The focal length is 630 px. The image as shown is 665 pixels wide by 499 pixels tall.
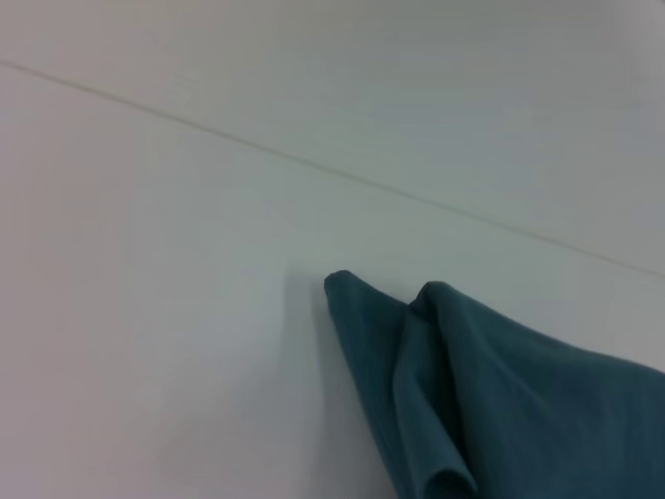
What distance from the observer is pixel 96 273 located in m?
0.26

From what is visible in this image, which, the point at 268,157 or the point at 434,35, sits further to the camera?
the point at 434,35

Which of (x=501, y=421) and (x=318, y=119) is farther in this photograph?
(x=318, y=119)

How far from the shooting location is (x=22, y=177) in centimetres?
27.4

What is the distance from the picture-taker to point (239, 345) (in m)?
0.26

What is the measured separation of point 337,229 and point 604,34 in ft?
1.68

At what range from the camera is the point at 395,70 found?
0.46 meters

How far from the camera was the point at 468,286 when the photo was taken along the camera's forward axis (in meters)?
0.33

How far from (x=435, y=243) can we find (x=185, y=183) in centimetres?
13.8

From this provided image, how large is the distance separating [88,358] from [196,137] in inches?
5.61

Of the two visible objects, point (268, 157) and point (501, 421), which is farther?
point (268, 157)

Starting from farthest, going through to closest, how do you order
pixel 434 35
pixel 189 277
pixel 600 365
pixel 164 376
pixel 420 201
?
pixel 434 35, pixel 420 201, pixel 600 365, pixel 189 277, pixel 164 376

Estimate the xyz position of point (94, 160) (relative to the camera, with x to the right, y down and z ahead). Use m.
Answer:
(-0.107, -0.043, 0.296)

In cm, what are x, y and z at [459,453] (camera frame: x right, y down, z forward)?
(5.6, 8.3, 26.5)

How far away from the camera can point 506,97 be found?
50.1 cm

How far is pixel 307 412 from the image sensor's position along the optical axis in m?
0.25

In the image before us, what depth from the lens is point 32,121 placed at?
0.30 m

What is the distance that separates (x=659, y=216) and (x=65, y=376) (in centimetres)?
41.4

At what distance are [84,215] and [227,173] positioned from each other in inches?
3.04

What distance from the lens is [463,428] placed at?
273 mm

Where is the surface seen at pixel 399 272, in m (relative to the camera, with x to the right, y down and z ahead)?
(0.038, 0.010, 0.321)

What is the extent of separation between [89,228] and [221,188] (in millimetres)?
69

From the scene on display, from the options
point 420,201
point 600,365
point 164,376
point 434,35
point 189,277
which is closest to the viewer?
point 164,376
